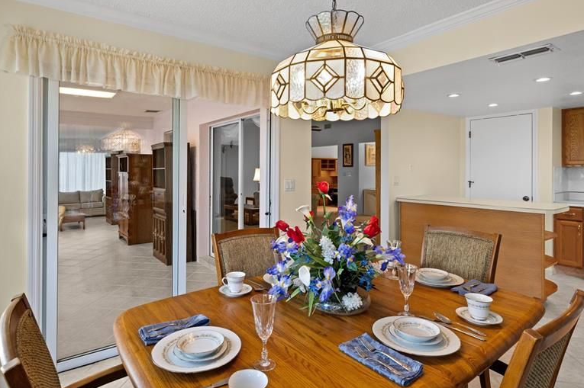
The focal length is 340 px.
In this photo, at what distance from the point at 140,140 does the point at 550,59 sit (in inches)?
124

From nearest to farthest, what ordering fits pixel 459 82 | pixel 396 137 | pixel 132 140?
1. pixel 132 140
2. pixel 459 82
3. pixel 396 137

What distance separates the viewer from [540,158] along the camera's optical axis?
468cm

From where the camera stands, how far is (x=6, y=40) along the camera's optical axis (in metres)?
1.95

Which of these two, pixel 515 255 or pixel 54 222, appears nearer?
pixel 54 222

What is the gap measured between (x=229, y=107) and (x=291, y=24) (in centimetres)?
127

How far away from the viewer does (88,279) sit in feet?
8.12

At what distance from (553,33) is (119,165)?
308cm

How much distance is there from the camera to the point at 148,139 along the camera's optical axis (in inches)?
108

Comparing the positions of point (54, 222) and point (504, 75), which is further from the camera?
point (504, 75)

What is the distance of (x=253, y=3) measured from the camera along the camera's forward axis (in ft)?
7.47

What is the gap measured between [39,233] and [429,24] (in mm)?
3090

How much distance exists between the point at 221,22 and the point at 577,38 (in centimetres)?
232

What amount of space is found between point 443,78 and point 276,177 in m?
1.69

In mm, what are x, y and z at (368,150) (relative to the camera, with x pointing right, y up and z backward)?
(1639, 943, -7626)

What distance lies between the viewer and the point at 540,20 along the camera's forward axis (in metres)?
2.25

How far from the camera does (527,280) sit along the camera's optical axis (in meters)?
3.32

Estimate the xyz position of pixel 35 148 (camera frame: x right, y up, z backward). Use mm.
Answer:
(-1604, 286, -2065)

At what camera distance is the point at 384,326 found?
4.30ft

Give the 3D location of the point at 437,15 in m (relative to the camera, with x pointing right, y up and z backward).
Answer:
(1.03, 1.27, -2.53)

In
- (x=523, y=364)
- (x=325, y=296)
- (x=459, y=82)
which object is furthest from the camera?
(x=459, y=82)

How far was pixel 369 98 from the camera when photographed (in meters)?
1.37

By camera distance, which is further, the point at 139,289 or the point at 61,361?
the point at 139,289
